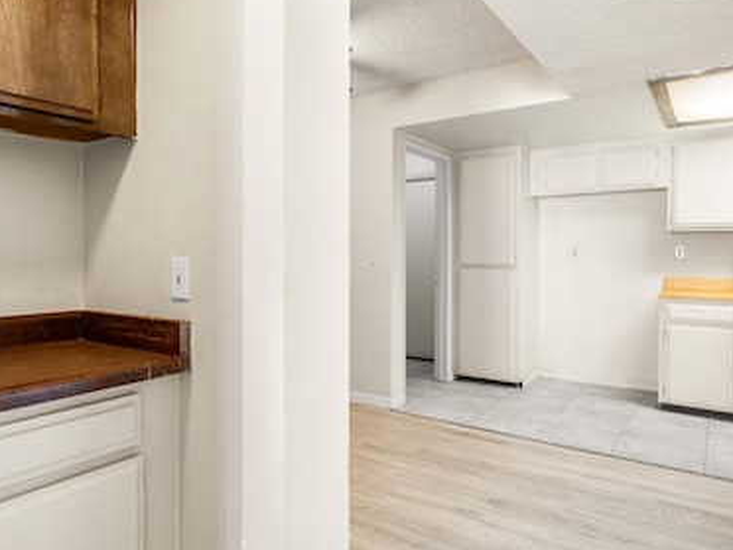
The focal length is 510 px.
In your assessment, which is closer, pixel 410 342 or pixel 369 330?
pixel 369 330

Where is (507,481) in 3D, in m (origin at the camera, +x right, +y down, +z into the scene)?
(0.73, 1.09, 2.85)

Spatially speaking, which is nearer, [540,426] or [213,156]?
[213,156]

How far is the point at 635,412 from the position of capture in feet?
13.7

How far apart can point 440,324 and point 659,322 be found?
1802 mm

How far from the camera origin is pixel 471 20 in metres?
2.84

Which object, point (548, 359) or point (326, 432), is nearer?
point (326, 432)

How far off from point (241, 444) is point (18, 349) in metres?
0.87

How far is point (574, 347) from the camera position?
5.13 meters

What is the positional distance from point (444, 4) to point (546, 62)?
0.66 meters

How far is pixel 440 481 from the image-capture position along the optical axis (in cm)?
284

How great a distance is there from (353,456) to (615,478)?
1.44m

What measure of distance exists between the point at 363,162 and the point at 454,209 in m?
1.22

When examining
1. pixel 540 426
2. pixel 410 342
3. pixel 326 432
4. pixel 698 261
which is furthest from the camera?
pixel 410 342

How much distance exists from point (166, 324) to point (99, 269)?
488mm

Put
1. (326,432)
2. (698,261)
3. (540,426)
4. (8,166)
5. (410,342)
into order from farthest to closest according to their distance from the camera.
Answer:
1. (410,342)
2. (698,261)
3. (540,426)
4. (8,166)
5. (326,432)

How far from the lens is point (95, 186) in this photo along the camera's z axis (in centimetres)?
178

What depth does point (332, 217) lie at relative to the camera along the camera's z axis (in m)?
1.26

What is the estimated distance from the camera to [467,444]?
3390 mm

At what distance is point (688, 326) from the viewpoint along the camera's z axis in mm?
4167

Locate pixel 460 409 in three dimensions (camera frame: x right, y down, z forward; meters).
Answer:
(0.71, 1.04, 4.14)

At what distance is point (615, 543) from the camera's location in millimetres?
2305

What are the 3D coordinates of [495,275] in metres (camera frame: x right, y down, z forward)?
(1.17, -0.01, 4.88)
